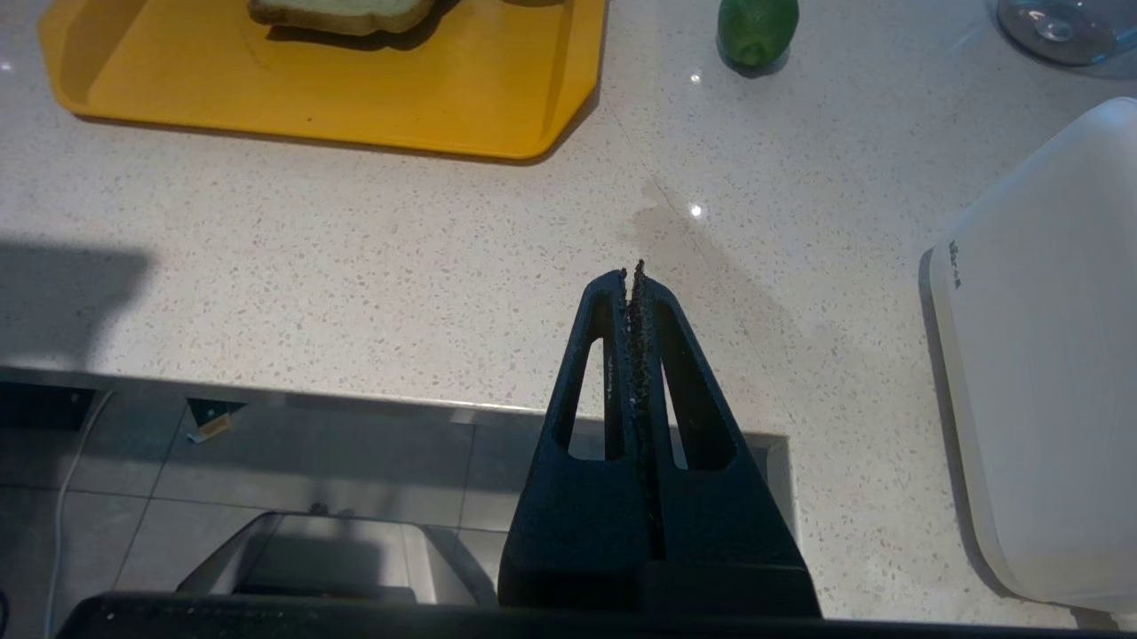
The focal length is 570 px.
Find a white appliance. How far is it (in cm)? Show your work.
Location: (1032, 273)
Edges: (1033, 154), (1033, 598)
Apparent size = 598 - 154 = 444 px
Physical size ≈ 23.3 cm
Depth = focal length * physical size / apparent size = 570 * 23.3 / 444 = 29.9 cm
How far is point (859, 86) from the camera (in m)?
0.471
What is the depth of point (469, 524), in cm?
108.7
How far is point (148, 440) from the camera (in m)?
1.130
